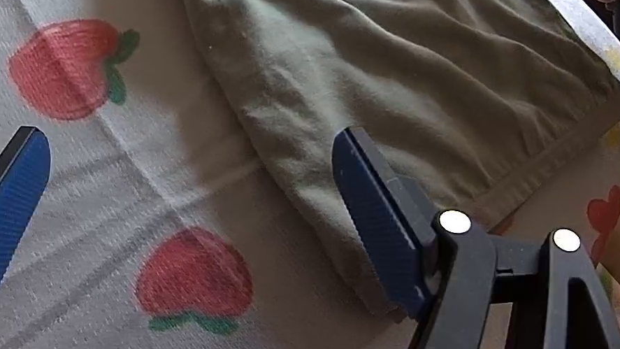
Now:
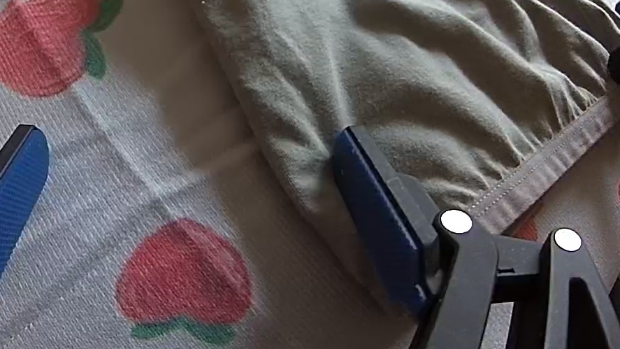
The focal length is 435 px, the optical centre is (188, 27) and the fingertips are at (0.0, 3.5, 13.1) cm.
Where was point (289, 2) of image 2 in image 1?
[285, 40]
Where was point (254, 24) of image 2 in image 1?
[253, 62]
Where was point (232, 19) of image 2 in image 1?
[233, 59]
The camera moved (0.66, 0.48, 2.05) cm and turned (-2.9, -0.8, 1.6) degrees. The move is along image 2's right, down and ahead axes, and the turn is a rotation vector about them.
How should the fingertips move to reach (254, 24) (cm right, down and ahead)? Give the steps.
Match in image 1: (253, 62)
Lens distortion: small
Corrected for the turn = (253, 62) rotated by (2.9, 0.8, -1.6) degrees = (260, 38)
Parallax in y = 38 - 24 = 14 px
Pixels from centre = 38 - 27 = 11 px
Depth = (focal length × move down - pixels from centre × move ahead) / parallax = (435 × 0.48 - 11 × 2.05) / 14 = (208.8 - 22.55) / 14 = 186.25 / 14 = 13.3 cm
Right of the camera = (x - centre x) × depth / focal length = (254 - 188) × 13.3 / 435 = 2.0 cm
Down from the camera = (y - centre y) × depth / focal length = (24 - 27) × 13.3 / 435 = -0.1 cm
Offset = (right, down, depth) - fingertips = (2.0, -0.1, 13.3) - (0.0, 3.5, 13.1) = (2.0, -3.6, 0.2) cm
Between the fingers? no
